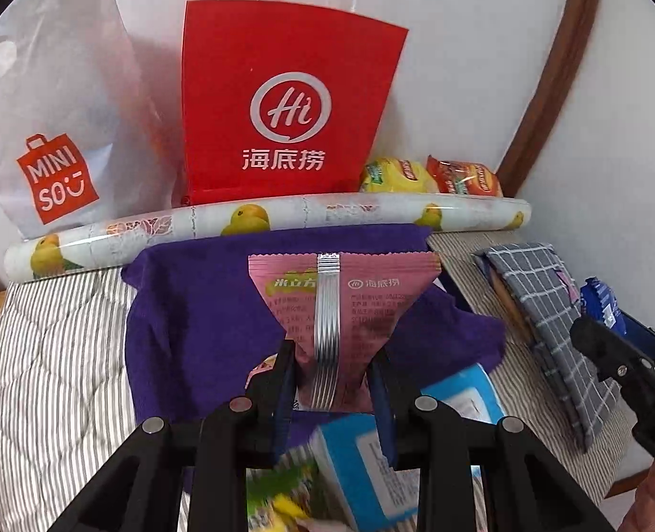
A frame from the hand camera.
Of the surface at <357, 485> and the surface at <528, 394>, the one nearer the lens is the surface at <357, 485>.
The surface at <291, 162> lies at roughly 32.7 cm from the camera.
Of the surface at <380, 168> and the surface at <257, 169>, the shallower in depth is the surface at <257, 169>.
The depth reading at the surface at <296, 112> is 27.7 cm.
